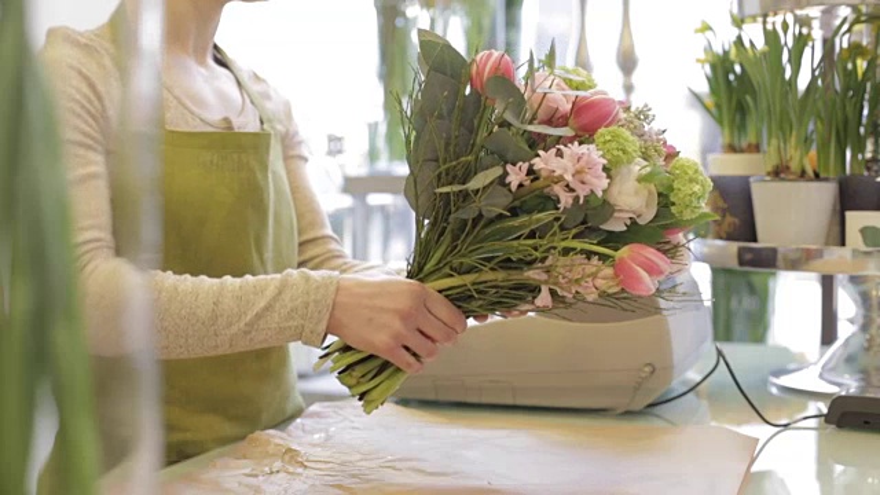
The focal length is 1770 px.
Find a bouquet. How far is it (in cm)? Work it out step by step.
Location: (531, 195)
Opposite edges: (316, 366), (663, 138)
Size in the image = √((663 - 316)² + (366 - 138)²) = 415 px
Physical size ≈ 42.4 cm
Distance from the camera = focal length × physical size / size in the image = 1770 × 42.4 / 415 = 180.8 cm
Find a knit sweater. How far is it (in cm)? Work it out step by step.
Location: (168, 292)
Opposite edges: (41, 50), (305, 344)
Size in the image = √((305 - 41)² + (344 - 50)²) = 395 px
Physical size ≈ 42.5 cm
Distance from the camera = focal length × physical size / size in the image = 1770 × 42.5 / 395 = 190.4 cm
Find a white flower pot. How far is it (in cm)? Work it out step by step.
Location: (796, 212)
Opposite edges: (752, 204), (839, 222)
Size in the image = √((839 - 752)² + (222 - 204)²) = 89 px
Physical size ≈ 11.6 cm
Distance from the camera = focal length × physical size / size in the image = 1770 × 11.6 / 89 = 230.7 cm
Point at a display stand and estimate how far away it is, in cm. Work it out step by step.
Location: (846, 274)
Opposite edges: (714, 239), (879, 385)
Size in the image = √((879 - 714)² + (385 - 239)²) = 220 px
Physical size ≈ 29.4 cm
Distance from the camera = focal length × physical size / size in the image = 1770 × 29.4 / 220 = 236.5 cm
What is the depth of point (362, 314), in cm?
189.5
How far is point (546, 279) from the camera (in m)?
1.809
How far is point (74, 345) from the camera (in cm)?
111.5
